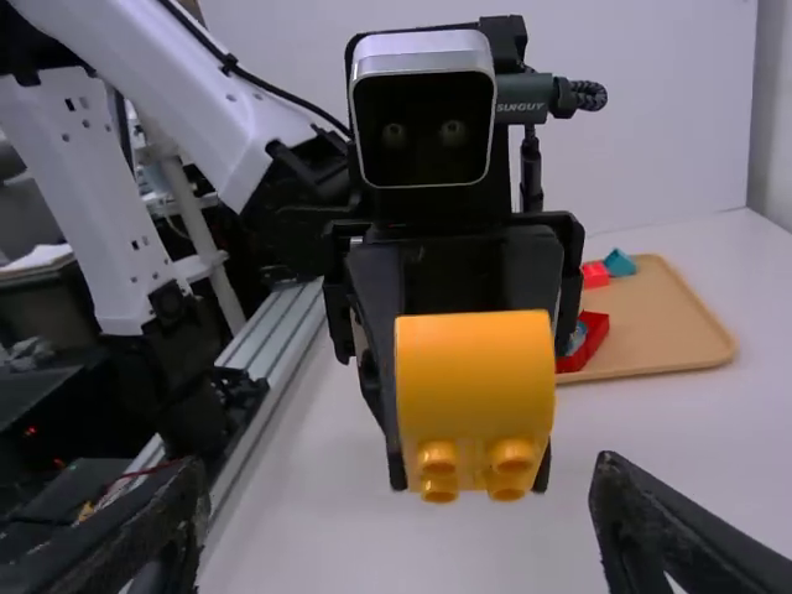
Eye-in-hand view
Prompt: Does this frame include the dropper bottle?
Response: No.

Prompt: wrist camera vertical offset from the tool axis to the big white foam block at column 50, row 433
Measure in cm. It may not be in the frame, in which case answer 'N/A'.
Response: N/A

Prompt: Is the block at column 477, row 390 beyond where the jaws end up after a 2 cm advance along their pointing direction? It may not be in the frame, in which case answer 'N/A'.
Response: No.

